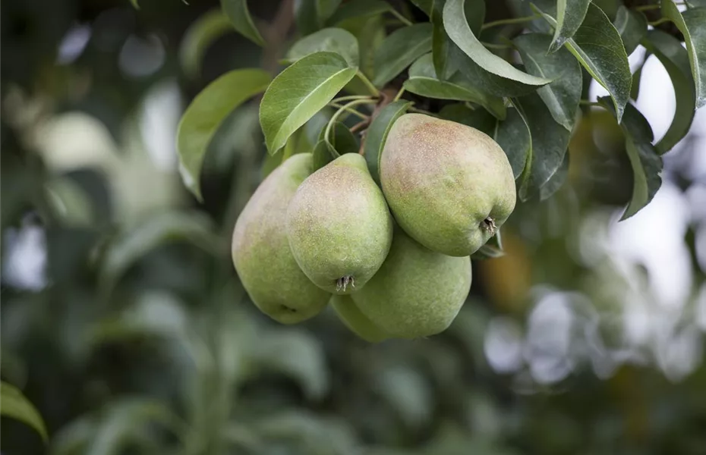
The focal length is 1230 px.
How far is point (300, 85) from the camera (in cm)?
59.1
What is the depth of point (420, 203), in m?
0.559
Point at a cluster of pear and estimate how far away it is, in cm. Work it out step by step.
Pixel: (364, 234)
Endpoints: (244, 282), (512, 177)
Apparent span = √((512 − 244)² + (282 − 177)²) = 288 px
Physical span ≈ 13.5 cm
Depth = focal length × physical span / apparent span = 1230 × 13.5 / 288 = 57.7 cm
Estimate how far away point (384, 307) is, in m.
0.595
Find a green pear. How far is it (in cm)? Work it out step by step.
Pixel: (274, 249)
Endpoints: (271, 173), (280, 321)
Apparent span = √((280 − 271)² + (321 − 173)²) = 148 px
Physical span ≈ 7.4 cm
Depth = focal length × physical span / apparent span = 1230 × 7.4 / 148 = 61.5 cm
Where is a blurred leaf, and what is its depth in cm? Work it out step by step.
Pixel: (212, 119)
Endpoints: (180, 171), (248, 69)
Apparent span = √((248 − 180)² + (171 − 69)²) = 123 px
Physical span ≈ 7.0 cm
Depth = focal length × physical span / apparent span = 1230 × 7.0 / 123 = 70.0 cm
